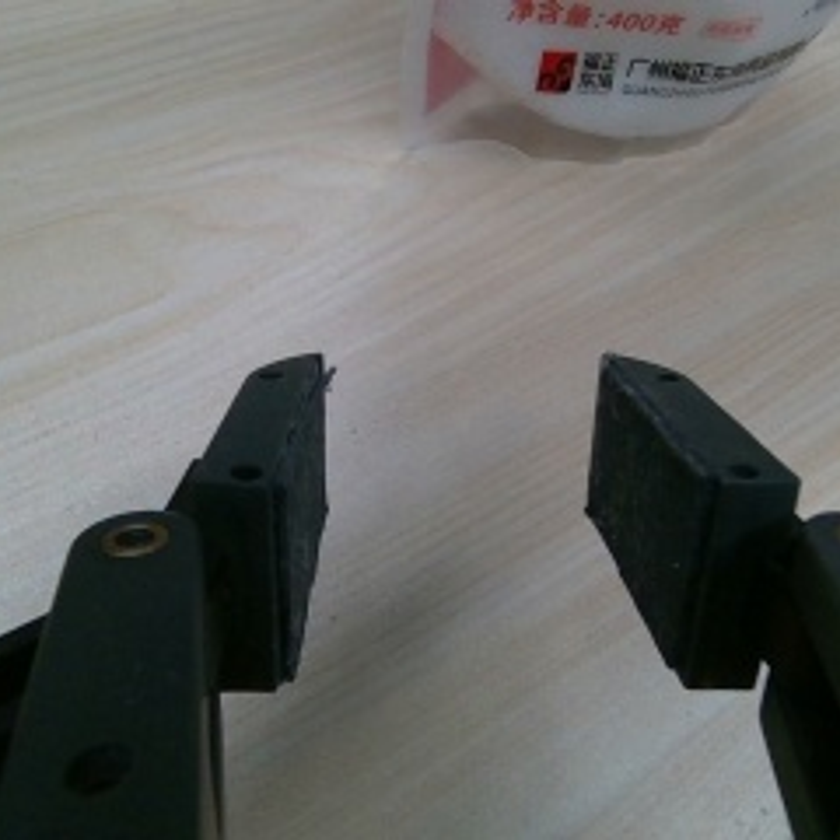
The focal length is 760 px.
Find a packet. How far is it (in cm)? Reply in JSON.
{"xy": [621, 71], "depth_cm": 16.9}
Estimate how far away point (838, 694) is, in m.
0.064
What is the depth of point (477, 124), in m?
0.188
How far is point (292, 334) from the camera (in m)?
0.158
